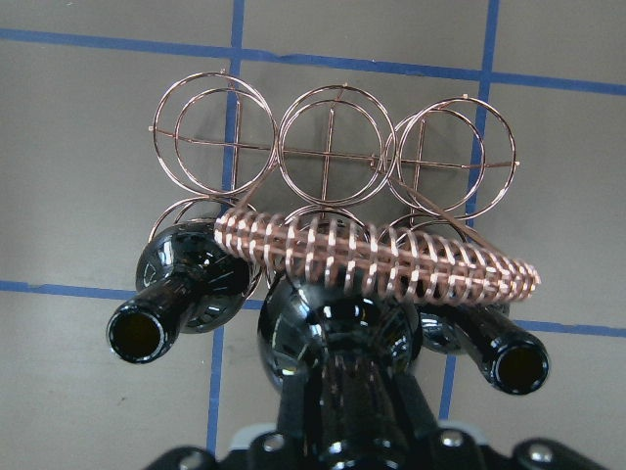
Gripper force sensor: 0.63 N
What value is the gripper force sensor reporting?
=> The gripper force sensor reports 0.63 N.
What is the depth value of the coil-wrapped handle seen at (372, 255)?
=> 115 mm.
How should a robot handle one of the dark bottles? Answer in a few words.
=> Grip gently and keep it upright
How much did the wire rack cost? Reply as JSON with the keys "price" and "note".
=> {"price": null, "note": "The photo can't show what the rack cost."}
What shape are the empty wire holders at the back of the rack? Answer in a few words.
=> Round, like rings
